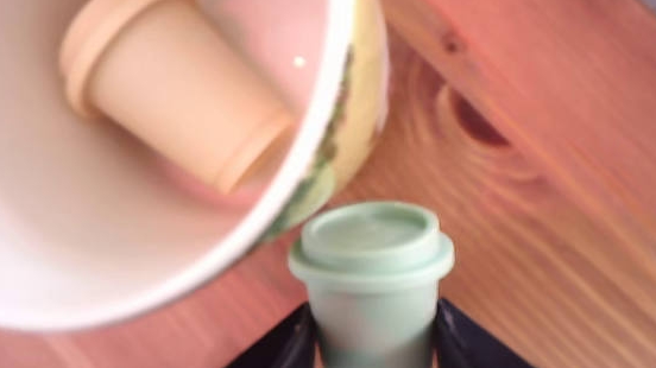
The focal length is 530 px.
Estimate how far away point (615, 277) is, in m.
0.13
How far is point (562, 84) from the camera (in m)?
0.13
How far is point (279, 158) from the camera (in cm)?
12.7
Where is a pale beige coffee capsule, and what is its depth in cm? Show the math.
Pixel: (145, 61)
Edge pixels: (123, 126), (225, 43)
Apparent size = √((225 − 123)² + (126 − 43)²) = 132 px
Real size ≈ 2.9 cm
Depth = focal length × real size / apparent size = 530 × 2.9 / 132 = 11.6 cm
